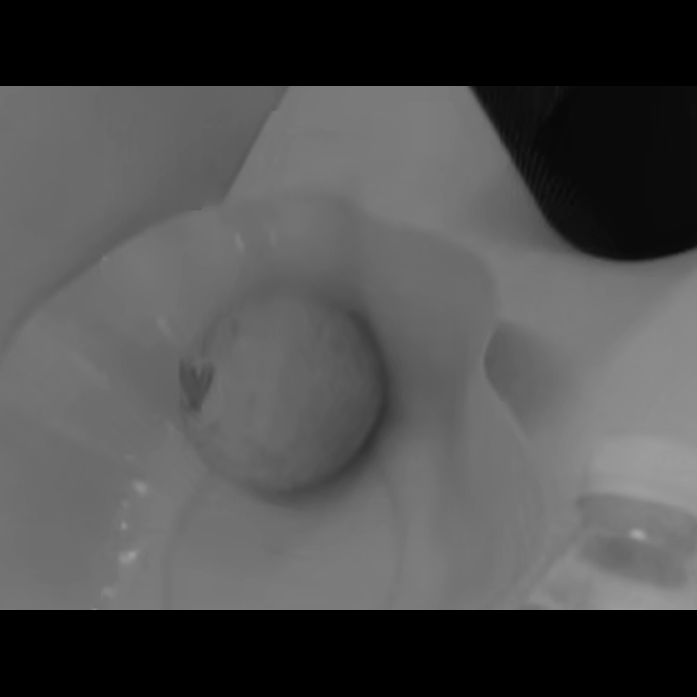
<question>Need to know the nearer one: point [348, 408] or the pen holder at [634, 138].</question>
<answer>The pen holder at [634, 138]</answer>
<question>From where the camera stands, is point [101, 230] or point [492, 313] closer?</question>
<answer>Point [492, 313]</answer>
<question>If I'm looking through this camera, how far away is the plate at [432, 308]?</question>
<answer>0.274 m</answer>
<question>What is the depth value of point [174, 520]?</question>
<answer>0.334 m</answer>
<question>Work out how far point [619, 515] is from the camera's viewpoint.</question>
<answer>0.251 m</answer>
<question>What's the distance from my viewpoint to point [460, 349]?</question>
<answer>0.274 m</answer>
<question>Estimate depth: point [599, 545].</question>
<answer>0.252 m</answer>
